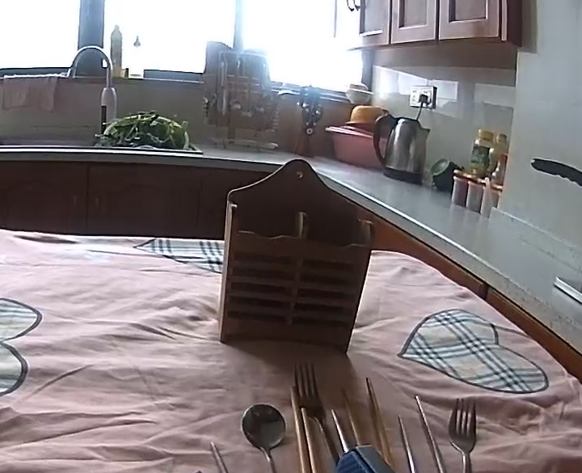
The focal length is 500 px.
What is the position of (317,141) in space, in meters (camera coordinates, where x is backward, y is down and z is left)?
(-2.036, -0.387, -0.120)

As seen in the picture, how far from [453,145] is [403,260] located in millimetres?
1026

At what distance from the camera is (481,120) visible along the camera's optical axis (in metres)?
1.60

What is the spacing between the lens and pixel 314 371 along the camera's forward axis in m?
0.47

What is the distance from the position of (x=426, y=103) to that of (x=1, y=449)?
1953 mm

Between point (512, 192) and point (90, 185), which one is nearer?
point (512, 192)

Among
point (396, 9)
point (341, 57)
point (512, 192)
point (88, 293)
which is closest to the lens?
point (88, 293)

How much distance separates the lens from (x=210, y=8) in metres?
2.11

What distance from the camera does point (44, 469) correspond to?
10.20 inches

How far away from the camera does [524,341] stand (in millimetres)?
620

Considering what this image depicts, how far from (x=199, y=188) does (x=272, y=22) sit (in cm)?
111.3

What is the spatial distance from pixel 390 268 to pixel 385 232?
324 mm

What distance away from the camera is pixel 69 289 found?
0.54 meters

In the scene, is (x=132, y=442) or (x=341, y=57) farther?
(x=341, y=57)

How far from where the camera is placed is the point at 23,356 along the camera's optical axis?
37.9cm

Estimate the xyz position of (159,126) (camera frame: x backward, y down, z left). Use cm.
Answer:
(-168.8, -39.2, 44.2)

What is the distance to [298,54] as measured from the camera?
2275 mm

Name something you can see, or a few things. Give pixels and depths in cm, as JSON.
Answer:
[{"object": "pink tablecloth", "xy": [21, 422], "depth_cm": 29.7}]
